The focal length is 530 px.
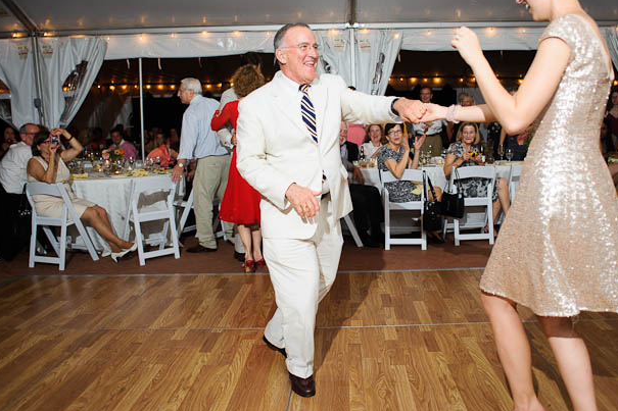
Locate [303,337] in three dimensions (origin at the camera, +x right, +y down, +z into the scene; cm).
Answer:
(-2, 59, 238)

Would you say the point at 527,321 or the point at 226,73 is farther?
the point at 226,73

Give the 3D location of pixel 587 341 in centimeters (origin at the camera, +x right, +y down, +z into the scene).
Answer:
(156, 76, 290)

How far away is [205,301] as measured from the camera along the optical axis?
393 cm

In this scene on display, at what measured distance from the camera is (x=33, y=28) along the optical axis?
25.2ft

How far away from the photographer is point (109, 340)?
3275mm

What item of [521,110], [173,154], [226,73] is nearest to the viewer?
[521,110]

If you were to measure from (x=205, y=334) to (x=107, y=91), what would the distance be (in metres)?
10.4

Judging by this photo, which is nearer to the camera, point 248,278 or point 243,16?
point 248,278

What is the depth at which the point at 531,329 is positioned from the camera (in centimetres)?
314

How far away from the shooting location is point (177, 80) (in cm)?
1317

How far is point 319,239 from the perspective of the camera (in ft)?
8.03

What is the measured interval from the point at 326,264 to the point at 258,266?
7.79ft

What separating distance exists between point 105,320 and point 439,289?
2.38m

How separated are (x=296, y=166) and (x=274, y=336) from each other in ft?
3.43

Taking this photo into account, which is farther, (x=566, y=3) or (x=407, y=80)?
(x=407, y=80)

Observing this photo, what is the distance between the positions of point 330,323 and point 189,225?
380 cm

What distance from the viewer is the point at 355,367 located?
8.97ft

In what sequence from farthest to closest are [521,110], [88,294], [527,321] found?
[88,294]
[527,321]
[521,110]

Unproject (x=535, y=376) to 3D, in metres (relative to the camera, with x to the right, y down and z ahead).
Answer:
(1.10, 0.83, 2.53)

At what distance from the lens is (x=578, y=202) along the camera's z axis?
5.12ft

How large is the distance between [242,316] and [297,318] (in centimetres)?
130

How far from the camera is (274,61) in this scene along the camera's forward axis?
882 centimetres
